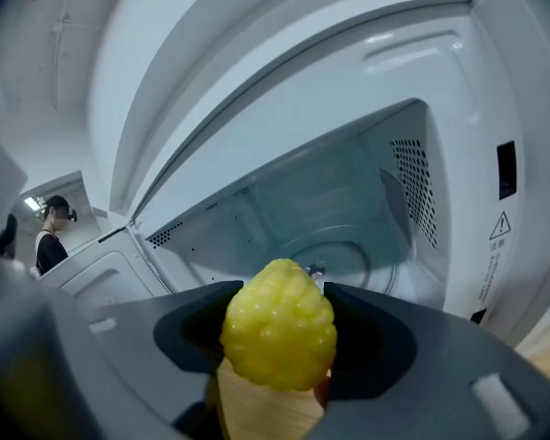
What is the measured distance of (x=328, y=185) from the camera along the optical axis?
303 millimetres

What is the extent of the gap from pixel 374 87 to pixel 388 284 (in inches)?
7.95

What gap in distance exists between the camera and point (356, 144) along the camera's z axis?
0.241 metres

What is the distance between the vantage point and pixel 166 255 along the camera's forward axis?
0.201m

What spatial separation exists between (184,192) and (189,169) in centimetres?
1.9

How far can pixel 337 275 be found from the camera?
0.222 m

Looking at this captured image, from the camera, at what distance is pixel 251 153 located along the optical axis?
64 mm

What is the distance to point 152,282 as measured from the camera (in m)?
0.178

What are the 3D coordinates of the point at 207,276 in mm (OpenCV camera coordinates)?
(-122, 103, 266)

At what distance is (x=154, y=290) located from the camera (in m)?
0.178

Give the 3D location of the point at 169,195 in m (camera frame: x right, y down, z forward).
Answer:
(-0.079, -0.017, 0.104)

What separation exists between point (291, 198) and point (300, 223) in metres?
0.065

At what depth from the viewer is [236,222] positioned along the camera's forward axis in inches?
14.15

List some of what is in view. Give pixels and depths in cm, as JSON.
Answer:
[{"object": "open microwave", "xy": [367, 197], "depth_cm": 27.6}, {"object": "corn", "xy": [279, 322], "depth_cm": 6.5}]

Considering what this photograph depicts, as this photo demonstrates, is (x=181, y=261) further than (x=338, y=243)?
No

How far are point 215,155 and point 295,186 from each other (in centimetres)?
27.8

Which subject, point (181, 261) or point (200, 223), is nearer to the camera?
point (181, 261)

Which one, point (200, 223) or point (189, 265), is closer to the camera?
point (189, 265)
